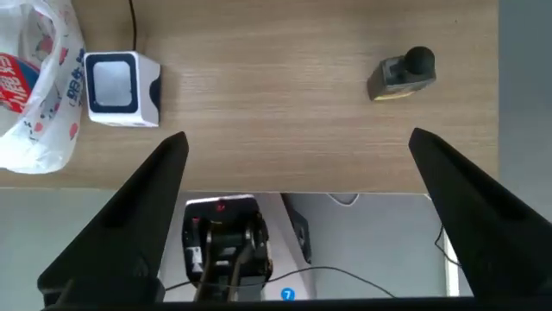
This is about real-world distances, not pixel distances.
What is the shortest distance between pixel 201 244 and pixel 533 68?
1408 mm

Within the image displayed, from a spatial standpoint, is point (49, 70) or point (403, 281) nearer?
point (49, 70)

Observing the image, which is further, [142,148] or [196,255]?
[196,255]

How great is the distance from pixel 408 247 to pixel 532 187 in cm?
50.7

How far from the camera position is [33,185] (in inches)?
19.61

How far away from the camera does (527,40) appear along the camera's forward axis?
1.06 meters

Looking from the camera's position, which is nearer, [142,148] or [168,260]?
[142,148]

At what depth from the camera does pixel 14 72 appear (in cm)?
43.0

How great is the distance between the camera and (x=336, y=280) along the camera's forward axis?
1.19m

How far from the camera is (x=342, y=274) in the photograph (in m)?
1.18

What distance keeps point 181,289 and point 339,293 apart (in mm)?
640

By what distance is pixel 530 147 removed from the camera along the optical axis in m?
1.05

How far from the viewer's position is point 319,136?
1.428 ft

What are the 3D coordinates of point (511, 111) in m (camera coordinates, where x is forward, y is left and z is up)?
(1.060, -0.899, 0.167)

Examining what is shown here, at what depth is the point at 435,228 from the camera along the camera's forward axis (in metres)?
1.14

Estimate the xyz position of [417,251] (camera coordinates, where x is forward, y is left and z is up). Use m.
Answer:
(1.145, -0.584, -0.396)

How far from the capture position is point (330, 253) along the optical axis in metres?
1.19

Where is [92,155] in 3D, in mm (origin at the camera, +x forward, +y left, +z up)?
(484, 316, -2)

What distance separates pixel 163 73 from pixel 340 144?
12.36 inches

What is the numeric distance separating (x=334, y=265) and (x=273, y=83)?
3.205ft

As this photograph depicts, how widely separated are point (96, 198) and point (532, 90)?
1868 millimetres
